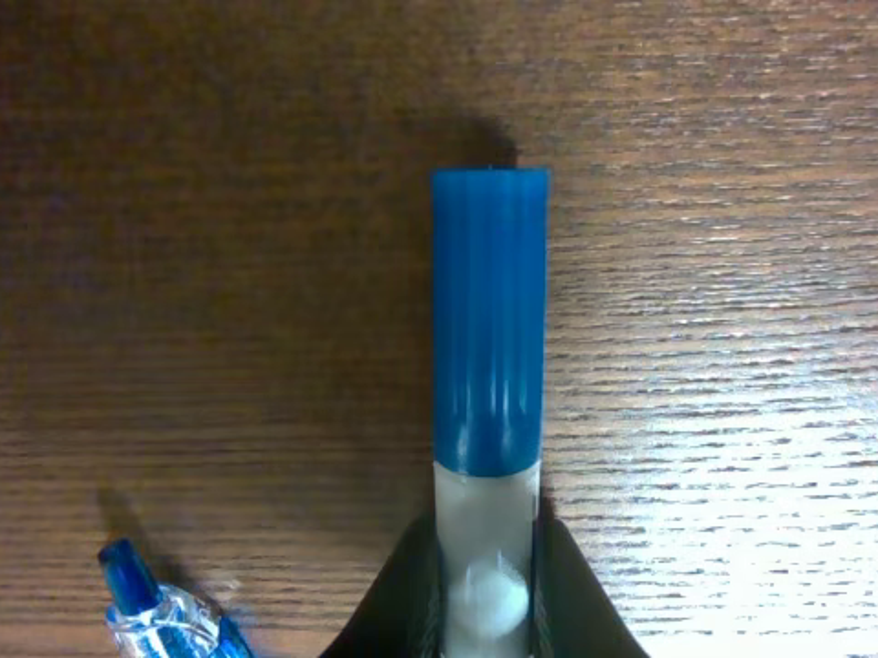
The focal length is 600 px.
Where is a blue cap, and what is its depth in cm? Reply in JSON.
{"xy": [489, 200], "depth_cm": 6.9}
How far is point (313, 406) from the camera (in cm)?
9.0
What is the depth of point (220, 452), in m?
0.093
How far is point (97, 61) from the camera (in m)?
0.076
